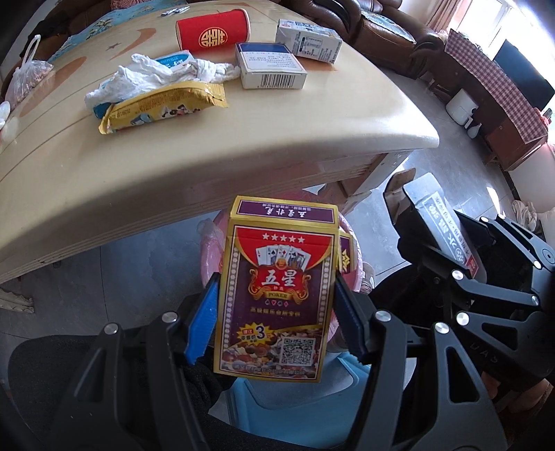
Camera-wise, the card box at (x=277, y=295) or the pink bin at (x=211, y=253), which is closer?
The card box.
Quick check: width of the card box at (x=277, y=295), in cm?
5.8 centimetres.
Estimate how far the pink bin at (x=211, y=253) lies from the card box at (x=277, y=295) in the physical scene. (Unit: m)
0.238 metres.
